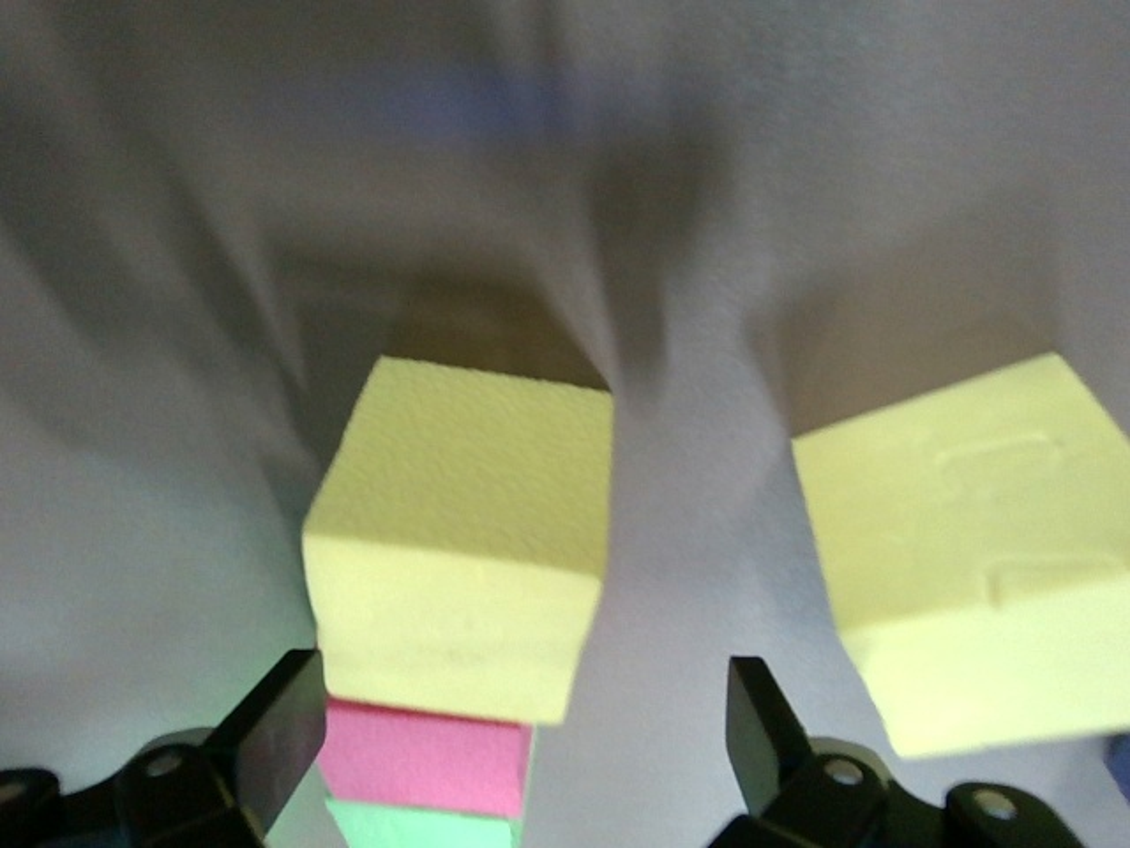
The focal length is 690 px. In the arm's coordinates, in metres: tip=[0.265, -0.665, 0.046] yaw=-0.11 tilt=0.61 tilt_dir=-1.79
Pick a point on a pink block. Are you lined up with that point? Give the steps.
Pink block: at (398, 758)
Where the gripper would land, going straight down: (527, 690)
Gap right in the image ≈ -0.037 m
Gap up in the image ≈ -0.035 m
Image right, in the arm's axes = (cos(yaw), sin(yaw)) = (cos(-0.11), sin(-0.11)) = (0.994, -0.110)
Image up, in the arm's axes = (-sin(yaw), cos(yaw)) = (0.110, 0.994)
Move = gap right * image right + gap up * image up = -0.037 * (0.994, -0.110) + (-0.035) * (0.110, 0.994) = (-0.041, -0.031) m
Goal = tip + move = (0.265, -0.665) + (-0.041, -0.031) = (0.224, -0.696) m
Length of the move = sqrt((-0.041)^2 + (-0.031)^2) = 0.051 m
Lined up (within 0.02 m)? 0.051 >= 0.02, so no
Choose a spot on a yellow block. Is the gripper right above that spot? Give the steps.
Yellow block: at (971, 502)
Where the gripper would land, going straight down: (527, 690)
Gap right in the image ≈ 0.092 m
Gap up in the image ≈ 0.050 m
Image right, in the arm's axes = (cos(yaw), sin(yaw)) = (cos(-0.11), sin(-0.11)) = (0.994, -0.110)
Image up, in the arm's axes = (-sin(yaw), cos(yaw)) = (0.110, 0.994)
Move = gap right * image right + gap up * image up = 0.092 * (0.994, -0.110) + 0.050 * (0.110, 0.994) = (0.097, 0.040) m
Goal = tip + move = (0.265, -0.665) + (0.097, 0.040) = (0.362, -0.625) m
Length of the move = sqrt(0.097^2 + 0.040^2) = 0.105 m
Lined up (within 0.02 m)? 0.105 >= 0.02, so no
